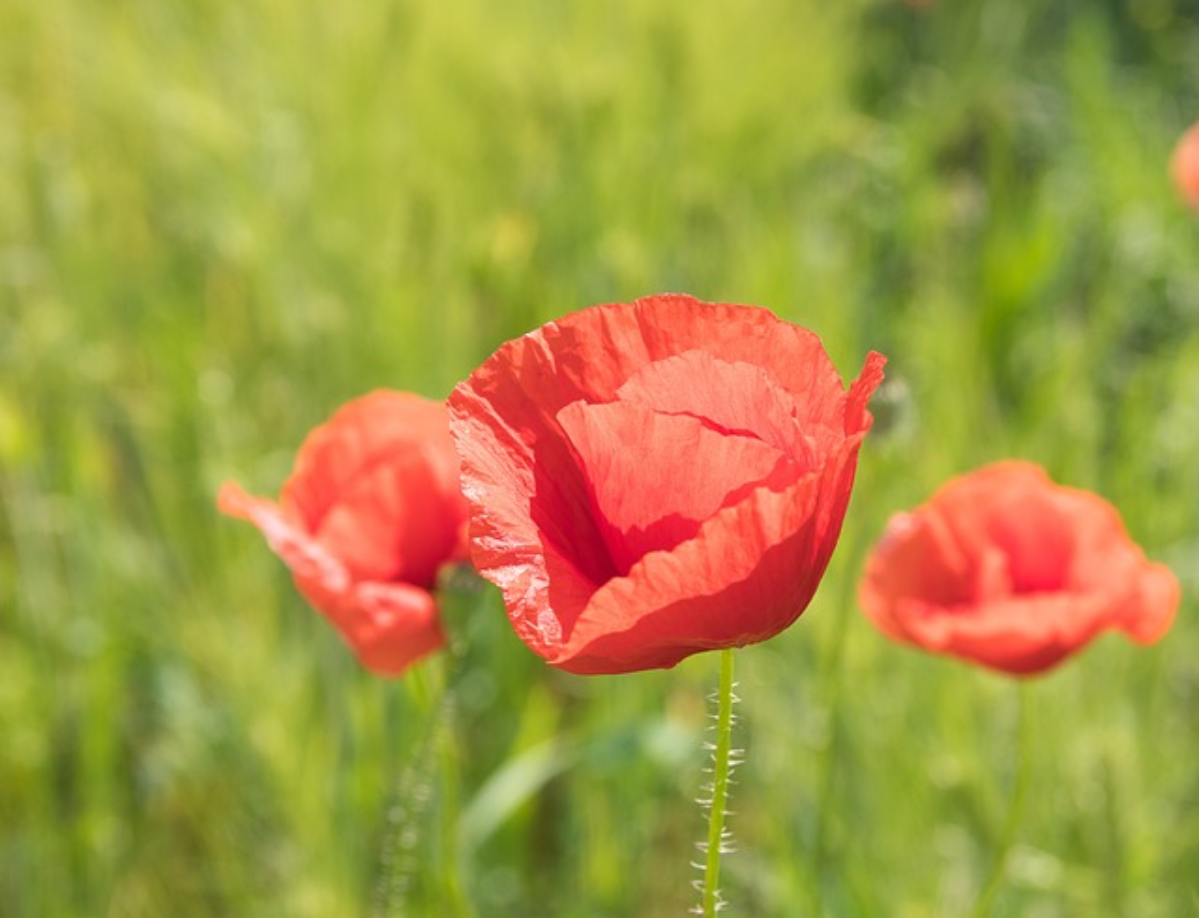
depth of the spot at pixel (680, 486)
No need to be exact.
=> 35 cm
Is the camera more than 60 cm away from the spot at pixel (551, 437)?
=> no
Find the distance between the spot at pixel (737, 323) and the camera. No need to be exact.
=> 36 cm
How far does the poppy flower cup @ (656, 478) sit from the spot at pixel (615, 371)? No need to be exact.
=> 2 cm
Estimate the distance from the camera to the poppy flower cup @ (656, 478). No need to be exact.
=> 35 cm
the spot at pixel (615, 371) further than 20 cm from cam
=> yes
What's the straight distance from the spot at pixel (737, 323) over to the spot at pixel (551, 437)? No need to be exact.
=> 3 cm
